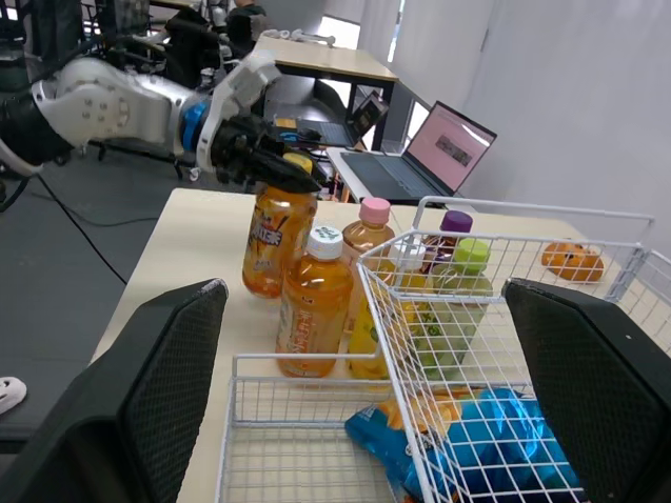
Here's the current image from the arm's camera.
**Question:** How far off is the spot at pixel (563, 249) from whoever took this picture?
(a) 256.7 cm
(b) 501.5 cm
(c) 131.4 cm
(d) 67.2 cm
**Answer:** d

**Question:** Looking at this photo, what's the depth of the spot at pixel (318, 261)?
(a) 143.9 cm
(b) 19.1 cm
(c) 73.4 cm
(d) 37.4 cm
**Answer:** d

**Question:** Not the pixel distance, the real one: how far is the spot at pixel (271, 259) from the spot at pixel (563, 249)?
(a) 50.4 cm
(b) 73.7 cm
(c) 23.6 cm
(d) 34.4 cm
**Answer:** a

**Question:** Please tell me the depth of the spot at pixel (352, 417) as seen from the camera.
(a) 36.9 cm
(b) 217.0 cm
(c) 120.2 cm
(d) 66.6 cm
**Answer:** a

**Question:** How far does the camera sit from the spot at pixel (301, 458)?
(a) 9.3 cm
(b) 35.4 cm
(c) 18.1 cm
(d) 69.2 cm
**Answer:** b

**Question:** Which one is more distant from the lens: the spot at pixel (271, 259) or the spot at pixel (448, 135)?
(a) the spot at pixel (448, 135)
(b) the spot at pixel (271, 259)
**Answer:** a

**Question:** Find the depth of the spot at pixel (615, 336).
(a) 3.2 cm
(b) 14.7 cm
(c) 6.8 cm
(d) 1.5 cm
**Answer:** c

